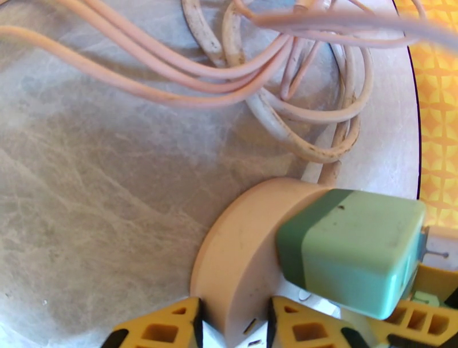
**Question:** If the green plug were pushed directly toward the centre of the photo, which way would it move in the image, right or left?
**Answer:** Left.

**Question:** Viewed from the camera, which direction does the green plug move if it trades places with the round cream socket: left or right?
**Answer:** Left.

